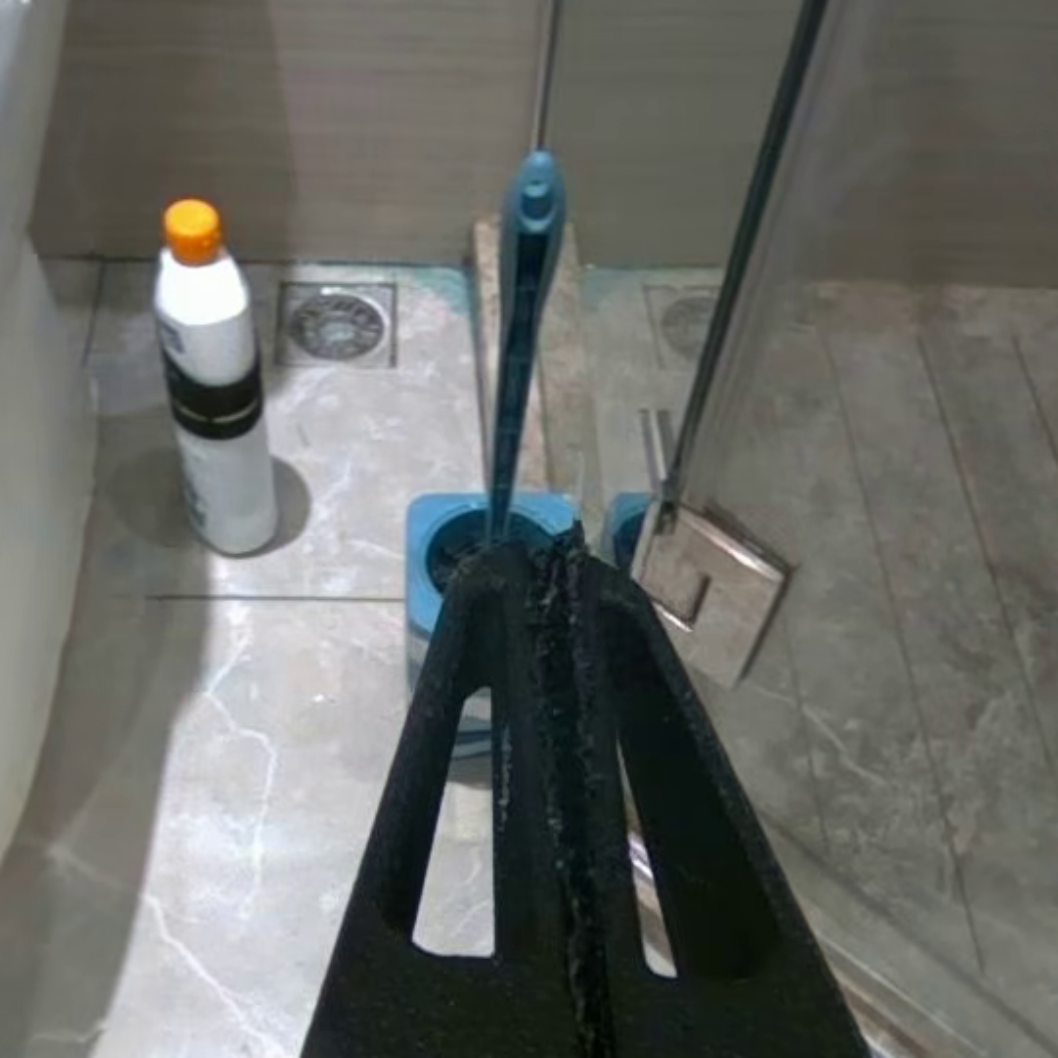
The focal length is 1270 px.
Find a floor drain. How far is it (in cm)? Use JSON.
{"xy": [339, 315], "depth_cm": 109.2}
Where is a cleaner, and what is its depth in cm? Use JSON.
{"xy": [200, 296], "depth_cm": 75.8}
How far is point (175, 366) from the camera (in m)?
0.79
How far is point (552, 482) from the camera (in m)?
0.94
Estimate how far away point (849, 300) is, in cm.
42.3
